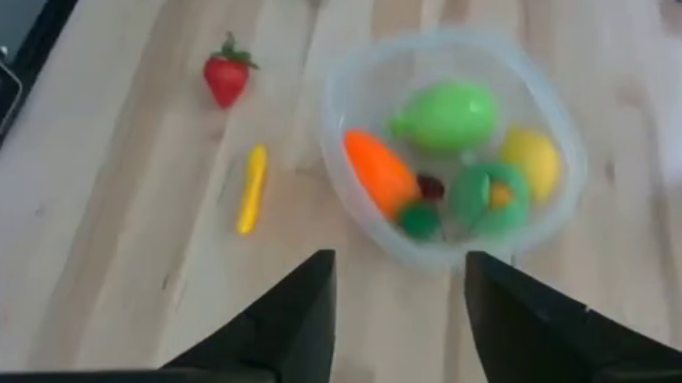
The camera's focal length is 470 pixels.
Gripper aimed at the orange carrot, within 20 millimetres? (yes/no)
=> No.
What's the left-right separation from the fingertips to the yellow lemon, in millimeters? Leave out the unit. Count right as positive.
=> 102
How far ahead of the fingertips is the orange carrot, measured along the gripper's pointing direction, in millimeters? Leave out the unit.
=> 191
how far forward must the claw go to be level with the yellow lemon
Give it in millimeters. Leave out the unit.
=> 213
